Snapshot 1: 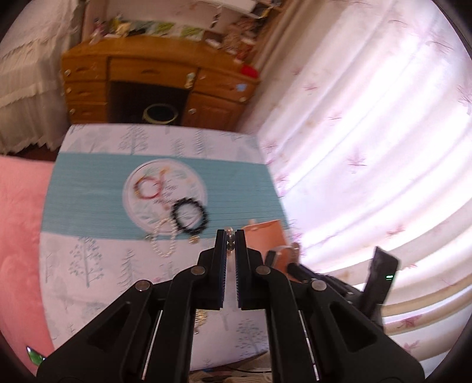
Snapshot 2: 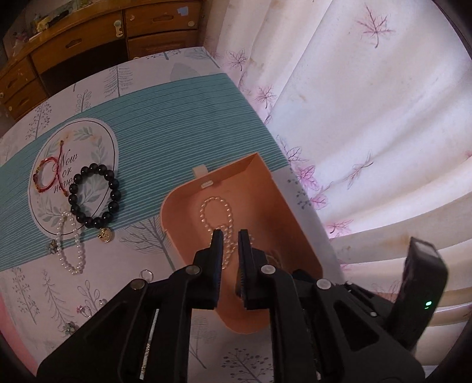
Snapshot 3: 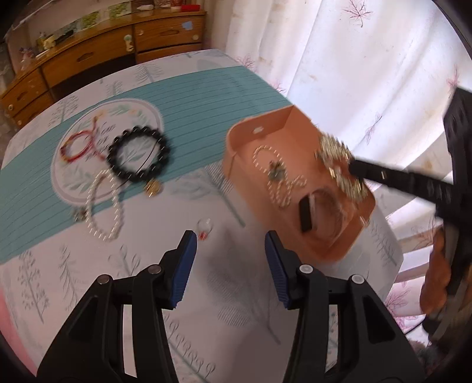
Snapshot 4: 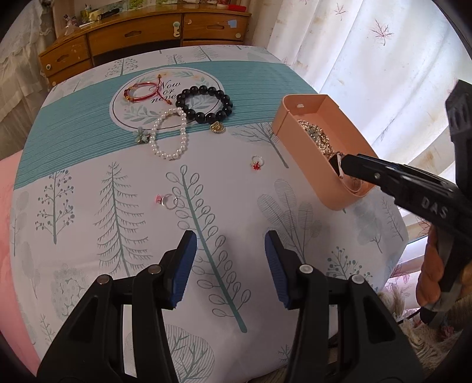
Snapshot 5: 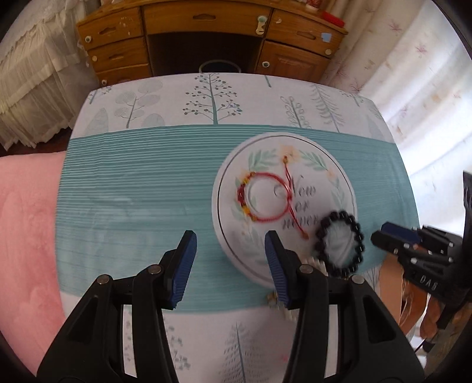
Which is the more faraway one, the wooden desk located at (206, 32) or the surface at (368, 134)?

The wooden desk located at (206, 32)

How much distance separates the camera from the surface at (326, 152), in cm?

24.5 centimetres

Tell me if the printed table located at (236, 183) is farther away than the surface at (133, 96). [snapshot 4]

Nope

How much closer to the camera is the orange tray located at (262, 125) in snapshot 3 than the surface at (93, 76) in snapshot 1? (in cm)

40.8 centimetres

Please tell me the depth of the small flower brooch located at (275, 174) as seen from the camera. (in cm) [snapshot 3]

21.2 centimetres

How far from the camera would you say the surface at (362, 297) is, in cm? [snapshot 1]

14.7 centimetres

